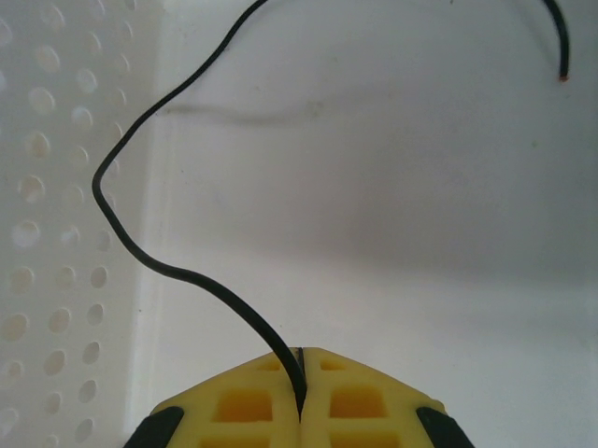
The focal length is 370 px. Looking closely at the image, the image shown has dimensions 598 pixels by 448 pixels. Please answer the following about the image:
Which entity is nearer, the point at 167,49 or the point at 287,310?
the point at 287,310

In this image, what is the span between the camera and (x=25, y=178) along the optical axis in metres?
0.118

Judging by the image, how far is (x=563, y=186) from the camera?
12.4 centimetres

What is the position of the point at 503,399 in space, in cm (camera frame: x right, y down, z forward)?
(6.9, 5.8, 12.3)

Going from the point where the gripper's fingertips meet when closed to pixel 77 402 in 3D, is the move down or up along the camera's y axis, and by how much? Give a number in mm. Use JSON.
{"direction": "down", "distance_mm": 32}

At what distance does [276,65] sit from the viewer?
0.156 meters

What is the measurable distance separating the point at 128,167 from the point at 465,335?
0.150m

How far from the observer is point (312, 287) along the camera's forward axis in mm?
144

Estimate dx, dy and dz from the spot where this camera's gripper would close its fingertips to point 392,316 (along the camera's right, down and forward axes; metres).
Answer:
(0.034, -0.002, 0.042)

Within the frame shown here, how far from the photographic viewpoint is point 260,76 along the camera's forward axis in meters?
0.158

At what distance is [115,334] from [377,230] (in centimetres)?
11.8

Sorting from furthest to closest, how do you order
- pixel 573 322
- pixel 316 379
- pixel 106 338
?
pixel 106 338 > pixel 573 322 > pixel 316 379

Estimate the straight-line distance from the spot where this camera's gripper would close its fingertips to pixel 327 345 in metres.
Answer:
0.050

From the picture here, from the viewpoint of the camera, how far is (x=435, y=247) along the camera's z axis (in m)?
0.134

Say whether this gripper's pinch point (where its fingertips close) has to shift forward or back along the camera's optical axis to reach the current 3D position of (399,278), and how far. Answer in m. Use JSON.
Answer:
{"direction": "forward", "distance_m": 0.043}

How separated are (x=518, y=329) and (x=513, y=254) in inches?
1.00

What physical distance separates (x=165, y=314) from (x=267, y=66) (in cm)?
11.6

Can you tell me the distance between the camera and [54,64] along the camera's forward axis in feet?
0.416

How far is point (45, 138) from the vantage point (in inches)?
4.90

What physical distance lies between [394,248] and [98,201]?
117mm

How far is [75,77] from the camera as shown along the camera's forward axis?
0.135 metres

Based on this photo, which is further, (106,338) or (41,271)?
(106,338)

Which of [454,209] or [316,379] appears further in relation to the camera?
[454,209]

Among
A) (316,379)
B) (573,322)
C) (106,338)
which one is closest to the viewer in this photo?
(316,379)

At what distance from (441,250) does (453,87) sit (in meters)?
0.061

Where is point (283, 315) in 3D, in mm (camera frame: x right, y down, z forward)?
(-6, 35, 146)

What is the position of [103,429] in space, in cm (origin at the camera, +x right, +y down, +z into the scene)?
(-8.1, 8.4, 15.0)
